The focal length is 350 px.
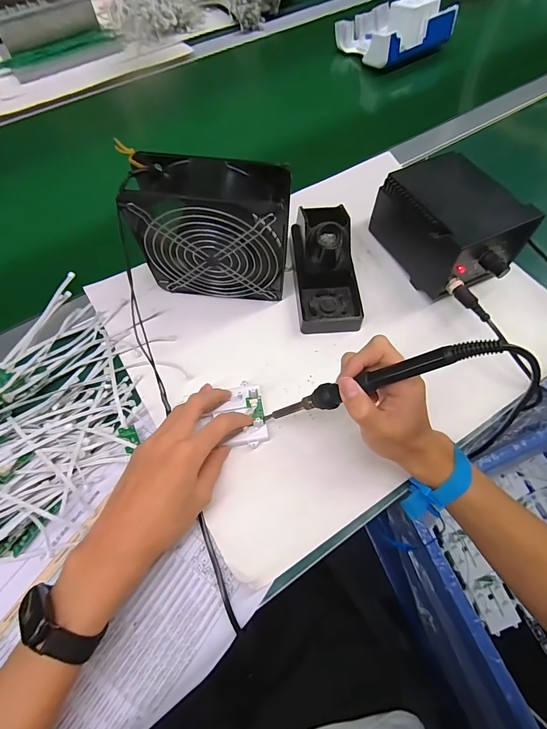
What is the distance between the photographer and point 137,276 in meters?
0.425

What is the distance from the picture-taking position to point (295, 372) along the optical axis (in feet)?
1.304

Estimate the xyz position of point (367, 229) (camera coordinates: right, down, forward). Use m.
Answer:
(0.127, -0.182, 0.478)

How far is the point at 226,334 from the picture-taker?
0.423m

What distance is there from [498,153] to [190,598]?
29.09 inches

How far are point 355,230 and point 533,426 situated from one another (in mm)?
412

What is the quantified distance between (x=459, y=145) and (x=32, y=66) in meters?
0.746

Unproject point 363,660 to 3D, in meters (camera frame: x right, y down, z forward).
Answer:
(0.119, 0.392, 0.469)

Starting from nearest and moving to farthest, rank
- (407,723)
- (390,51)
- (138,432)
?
(138,432)
(407,723)
(390,51)

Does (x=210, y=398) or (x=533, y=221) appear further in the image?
(x=533, y=221)

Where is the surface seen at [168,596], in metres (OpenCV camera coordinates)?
(-0.090, 0.199, 0.303)

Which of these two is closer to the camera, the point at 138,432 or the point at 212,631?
the point at 212,631

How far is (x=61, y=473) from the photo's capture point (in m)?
0.325

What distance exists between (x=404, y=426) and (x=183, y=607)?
23.9 centimetres

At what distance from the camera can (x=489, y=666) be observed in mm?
413

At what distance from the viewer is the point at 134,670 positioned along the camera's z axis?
0.927ft

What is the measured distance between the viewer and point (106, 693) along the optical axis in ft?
0.904

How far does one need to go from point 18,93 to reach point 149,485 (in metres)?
0.730

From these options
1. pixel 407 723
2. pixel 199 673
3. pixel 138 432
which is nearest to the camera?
pixel 199 673

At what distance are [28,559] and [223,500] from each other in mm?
178

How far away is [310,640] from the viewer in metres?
0.494

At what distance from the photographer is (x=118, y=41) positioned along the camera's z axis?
65.5 centimetres
